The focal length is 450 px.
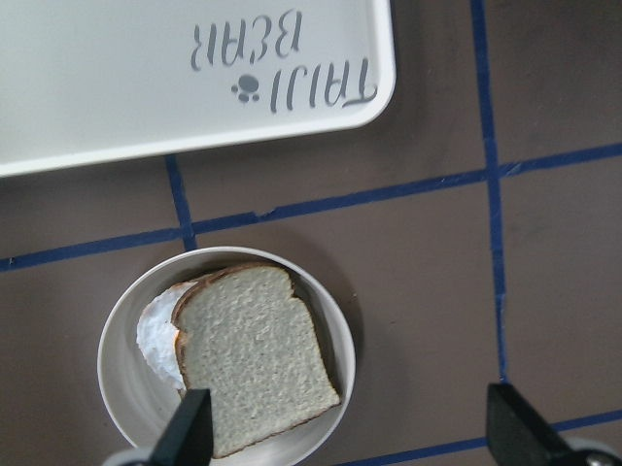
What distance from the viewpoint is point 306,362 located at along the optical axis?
348mm

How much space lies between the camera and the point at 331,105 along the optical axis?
13.25 inches

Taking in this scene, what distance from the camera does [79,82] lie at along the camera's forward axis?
0.323 meters

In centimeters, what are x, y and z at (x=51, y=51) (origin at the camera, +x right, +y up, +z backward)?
(-18.8, 12.7, -31.8)

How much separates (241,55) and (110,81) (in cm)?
9.6

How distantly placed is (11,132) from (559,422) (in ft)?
1.681

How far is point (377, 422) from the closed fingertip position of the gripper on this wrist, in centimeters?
26.3

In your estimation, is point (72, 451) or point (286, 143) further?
point (72, 451)

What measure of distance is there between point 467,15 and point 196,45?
199mm

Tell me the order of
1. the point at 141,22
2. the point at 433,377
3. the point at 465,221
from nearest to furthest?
1. the point at 141,22
2. the point at 465,221
3. the point at 433,377

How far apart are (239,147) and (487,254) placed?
0.217 m

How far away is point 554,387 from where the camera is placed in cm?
39.6

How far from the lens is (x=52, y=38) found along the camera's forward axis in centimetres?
31.6

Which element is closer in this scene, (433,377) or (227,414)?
(227,414)

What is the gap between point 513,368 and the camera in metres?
0.390

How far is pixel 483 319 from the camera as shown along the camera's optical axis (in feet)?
1.245

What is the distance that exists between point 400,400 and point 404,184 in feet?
0.618

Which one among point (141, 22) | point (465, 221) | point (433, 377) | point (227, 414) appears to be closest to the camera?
point (141, 22)

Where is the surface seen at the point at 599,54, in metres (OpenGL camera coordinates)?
(0.216, 0.134, -0.341)

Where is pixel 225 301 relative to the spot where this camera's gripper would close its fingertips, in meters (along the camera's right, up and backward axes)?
(-0.076, 0.008, -0.165)

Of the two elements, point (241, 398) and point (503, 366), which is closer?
point (241, 398)

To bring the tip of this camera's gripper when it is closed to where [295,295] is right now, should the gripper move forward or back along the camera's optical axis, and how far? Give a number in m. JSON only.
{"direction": "forward", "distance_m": 0.188}

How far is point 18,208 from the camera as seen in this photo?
1.113ft

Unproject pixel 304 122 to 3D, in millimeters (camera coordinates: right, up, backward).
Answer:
(-9, 81, -338)

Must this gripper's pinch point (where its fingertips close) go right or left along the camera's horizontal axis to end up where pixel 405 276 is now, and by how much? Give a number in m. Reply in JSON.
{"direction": "right", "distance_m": 0.062}

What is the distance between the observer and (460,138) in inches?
13.69

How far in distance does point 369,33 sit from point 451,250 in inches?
7.07
